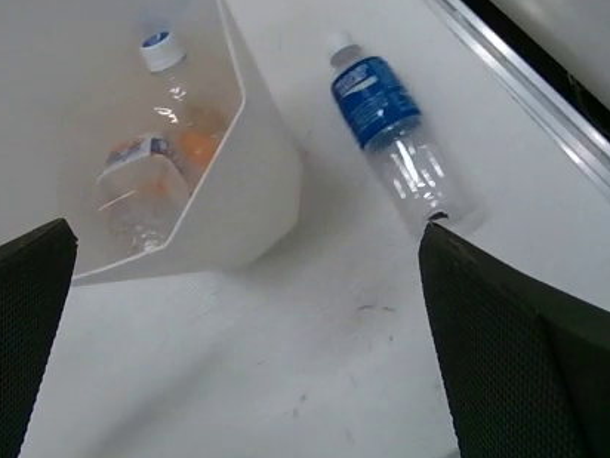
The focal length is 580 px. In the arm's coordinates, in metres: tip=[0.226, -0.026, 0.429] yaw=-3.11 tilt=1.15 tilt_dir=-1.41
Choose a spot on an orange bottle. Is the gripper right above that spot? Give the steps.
Orange bottle: pixel (199, 143)
Going straight down, the gripper lands at: (387, 296)
Offset right in the picture ≈ -0.148 m
Offset up in the picture ≈ 0.128 m
Picture right, in the arm's axes = (cos(yaw), sin(yaw)) = (cos(-3.11), sin(-3.11)) = (-1.000, -0.032)
Picture up, in the arm's axes = (-sin(yaw), cos(yaw)) = (0.032, -1.000)
Move = offset right · picture right + offset up · picture up = -0.148 · (-1.000, -0.032) + 0.128 · (0.032, -1.000) = (0.152, -0.123) m
New position = tip + move = (0.226, -0.026) + (0.152, -0.123) = (0.378, -0.149) m
Length of the move = √(0.152² + (-0.123)²) = 0.196 m
Lined up (within 0.02 m)? 0.196 ≥ 0.02, so no
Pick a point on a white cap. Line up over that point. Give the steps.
White cap: pixel (162, 51)
Going straight down, the gripper lands at: (387, 296)
Offset right in the picture ≈ -0.149 m
Offset up in the picture ≈ 0.180 m
Picture right, in the arm's axes = (cos(yaw), sin(yaw)) = (cos(-3.11), sin(-3.11)) = (-1.000, -0.032)
Picture up, in the arm's axes = (-sin(yaw), cos(yaw)) = (0.032, -1.000)
Move = offset right · picture right + offset up · picture up = -0.149 · (-1.000, -0.032) + 0.180 · (0.032, -1.000) = (0.155, -0.175) m
New position = tip + move = (0.226, -0.026) + (0.155, -0.175) = (0.381, -0.201) m
Length of the move = √(0.155² + (-0.175)²) = 0.234 m
Lined up before the move (within 0.02 m)? 0.234 ≥ 0.02, so no
